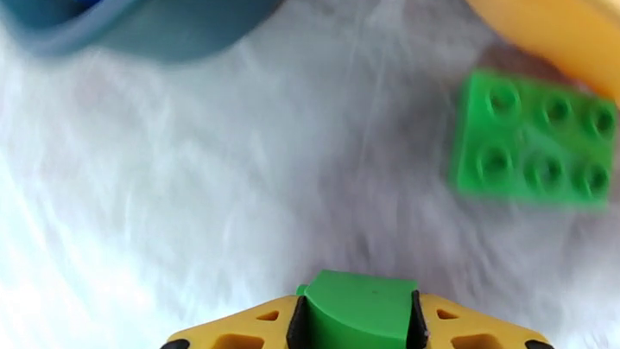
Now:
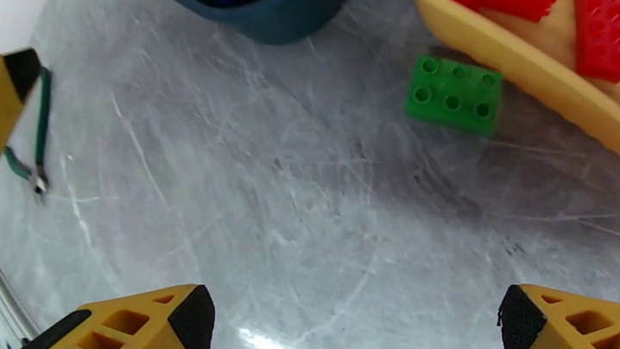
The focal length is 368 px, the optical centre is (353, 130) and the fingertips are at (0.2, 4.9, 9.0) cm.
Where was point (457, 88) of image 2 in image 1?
[554, 141]
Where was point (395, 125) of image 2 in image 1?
[426, 202]
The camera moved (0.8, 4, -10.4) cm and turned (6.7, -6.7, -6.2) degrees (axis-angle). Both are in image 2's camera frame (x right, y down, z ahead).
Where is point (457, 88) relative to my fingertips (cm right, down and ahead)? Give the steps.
Match in image 1: (554, 141)
Lens distortion: small
Corrected for the turn = (554, 141) rotated by (-6.7, 6.7, 6.2) degrees = (612, 213)
Shift in x = 612 - 457 = 155 px
Pixels from centre = 612 - 353 = 259 px
Depth = (focal length * move right - pixels from centre * move ahead) / shift = (368 * 0.8 - 259 * (-10.4)) / 155 = (294.4 - (-2693.6)) / 155 = 2988 / 155 = 19.3 cm
Right of the camera: about 5.6 cm
Down from the camera: about -2.3 cm
Offset = (right, down, depth) - fingertips = (5.6, -2.3, 19.3) - (0.2, 4.9, 9.0) = (5.4, -7.2, 10.3) cm
Between the fingers? no
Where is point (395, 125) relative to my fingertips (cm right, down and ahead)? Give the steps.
Match in image 1: (426, 202)
Lens distortion: small
Corrected for the turn = (426, 202) rotated by (-6.7, 6.7, 6.2) degrees = (464, 261)
Shift in y = 261 - 125 = 136 px
Pixels from centre = 261 - 130 = 131 px
Depth = (focal length * move down - pixels from centre * move ahead) / shift = (368 * 4 - 131 * (-10.4)) / 136 = (1472 - (-1362.4)) / 136 = 2834.4 / 136 = 20.8 cm
Right of the camera = (x - centre x) * depth / focal length = (395 - 353) * 20.8 / 368 = 2.4 cm
Down from the camera = (y - centre y) * depth / focal length = (125 - 130) * 20.8 / 368 = -0.3 cm
Offset = (right, down, depth) - fingertips = (2.4, -0.3, 20.8) - (0.2, 4.9, 9.0) = (2.2, -5.2, 11.8) cm
Between the fingers? no
